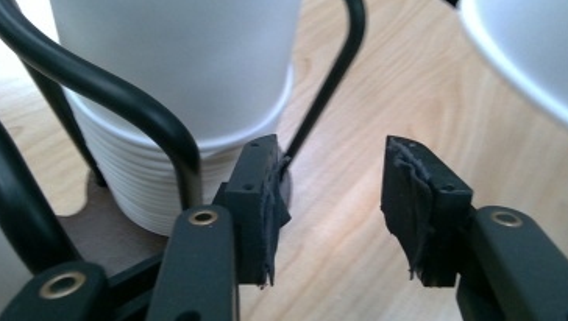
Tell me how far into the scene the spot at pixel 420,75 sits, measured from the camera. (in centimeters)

29.9 cm

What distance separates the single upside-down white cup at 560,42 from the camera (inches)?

3.1 in

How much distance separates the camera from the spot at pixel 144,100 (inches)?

2.7 in

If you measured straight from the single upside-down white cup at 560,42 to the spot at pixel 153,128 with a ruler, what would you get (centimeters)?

9.8 cm

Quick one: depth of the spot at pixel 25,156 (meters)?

0.186 m

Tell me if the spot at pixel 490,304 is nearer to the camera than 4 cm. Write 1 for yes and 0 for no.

0

